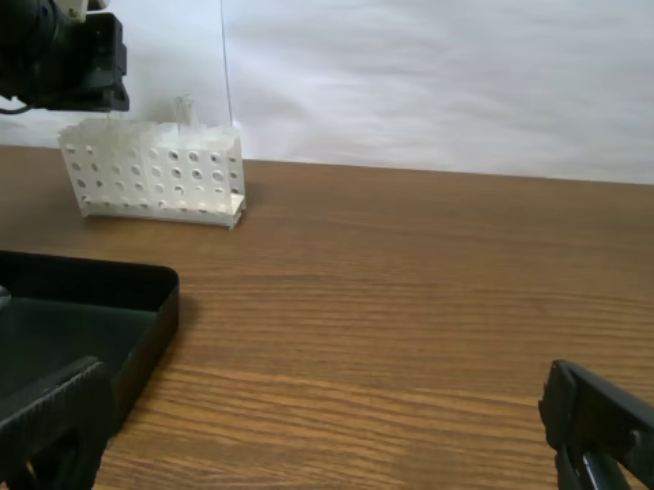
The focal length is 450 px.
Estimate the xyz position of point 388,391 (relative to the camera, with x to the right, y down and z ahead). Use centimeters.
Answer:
(4.2, 10.0, 30.3)

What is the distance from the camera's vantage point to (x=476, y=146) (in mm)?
602

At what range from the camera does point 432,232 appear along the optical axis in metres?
0.485

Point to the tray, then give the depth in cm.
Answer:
(151,334), 29.2 cm

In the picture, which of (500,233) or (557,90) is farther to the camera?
(557,90)

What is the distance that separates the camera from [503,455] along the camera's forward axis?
265 mm

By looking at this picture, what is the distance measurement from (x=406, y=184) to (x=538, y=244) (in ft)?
0.605

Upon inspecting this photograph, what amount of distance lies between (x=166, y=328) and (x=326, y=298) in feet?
0.437

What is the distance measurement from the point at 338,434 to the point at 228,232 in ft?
0.877

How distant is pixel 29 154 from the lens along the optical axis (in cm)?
64.1

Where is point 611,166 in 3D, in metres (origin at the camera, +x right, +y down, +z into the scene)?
(0.379, -0.104, 0.592)

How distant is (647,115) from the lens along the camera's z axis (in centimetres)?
55.3

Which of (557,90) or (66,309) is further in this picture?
(557,90)

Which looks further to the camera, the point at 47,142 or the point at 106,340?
the point at 47,142

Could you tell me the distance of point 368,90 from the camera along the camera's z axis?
578mm

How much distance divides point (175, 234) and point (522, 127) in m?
0.452

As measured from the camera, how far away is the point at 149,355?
0.298 meters

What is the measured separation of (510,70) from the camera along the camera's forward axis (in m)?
0.546
